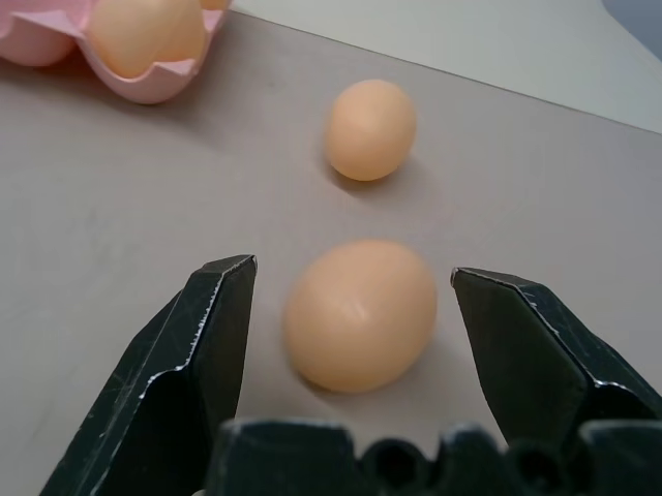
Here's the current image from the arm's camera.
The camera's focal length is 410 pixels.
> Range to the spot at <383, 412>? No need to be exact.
Looks like 12 centimetres.
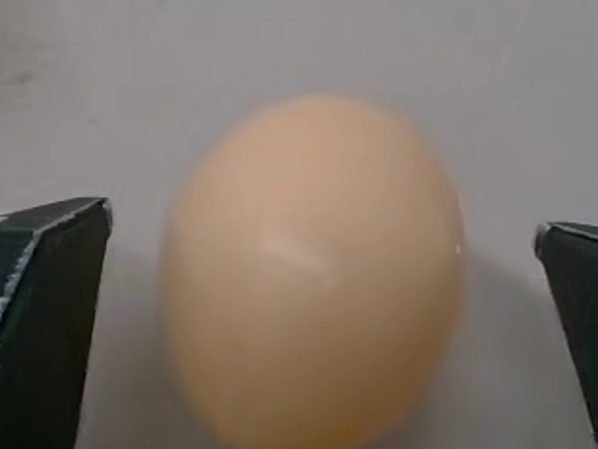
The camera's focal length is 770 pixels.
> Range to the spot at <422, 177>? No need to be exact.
Looks like 10 centimetres.
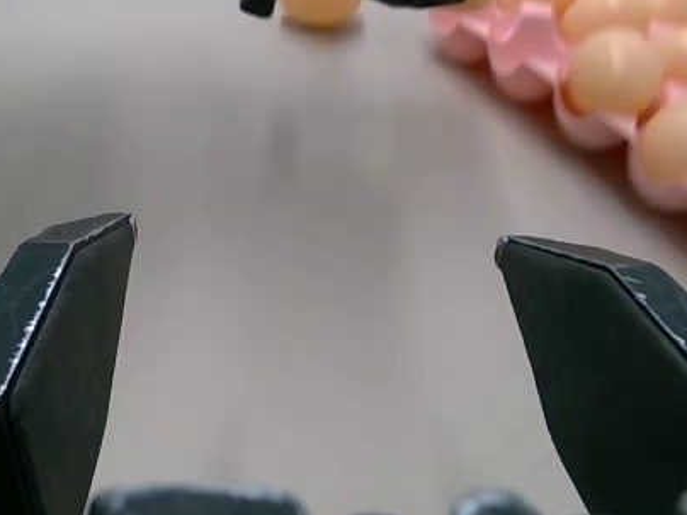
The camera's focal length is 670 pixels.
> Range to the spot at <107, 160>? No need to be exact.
Looks like 28 centimetres.
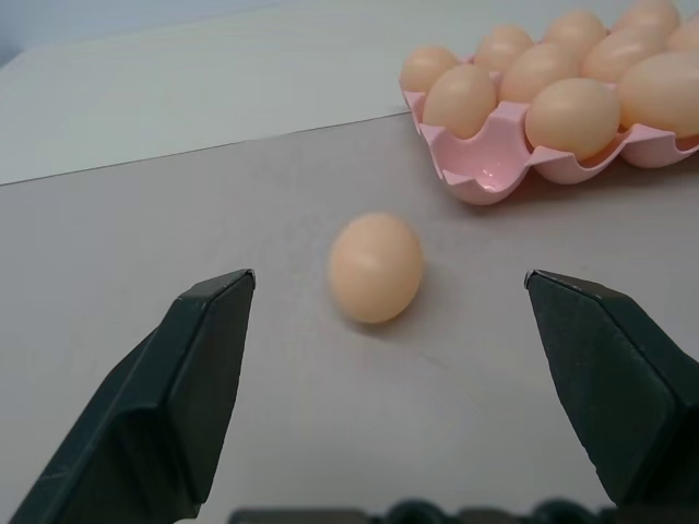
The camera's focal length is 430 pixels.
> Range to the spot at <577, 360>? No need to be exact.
Looks like 8 centimetres.
